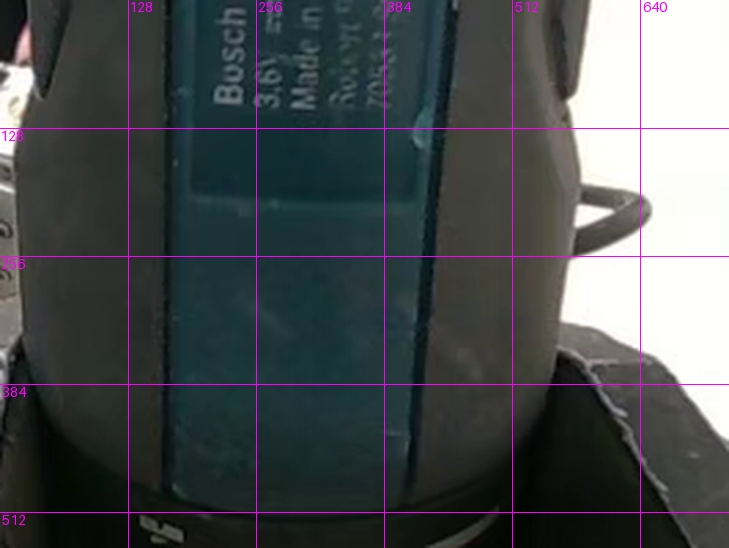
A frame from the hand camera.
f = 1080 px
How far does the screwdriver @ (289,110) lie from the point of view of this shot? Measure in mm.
Looks like 61 mm.
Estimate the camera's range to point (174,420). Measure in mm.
It's about 68 mm away.
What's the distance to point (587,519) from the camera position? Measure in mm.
Roughly 74 mm.
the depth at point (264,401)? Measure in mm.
67 mm from the camera.
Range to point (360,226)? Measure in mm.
Estimated at 63 mm.
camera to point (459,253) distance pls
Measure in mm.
Looks like 65 mm.
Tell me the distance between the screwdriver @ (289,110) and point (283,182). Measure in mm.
Close to 4 mm.
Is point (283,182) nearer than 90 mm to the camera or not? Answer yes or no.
yes
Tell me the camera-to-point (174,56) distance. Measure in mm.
About 60 mm from the camera.
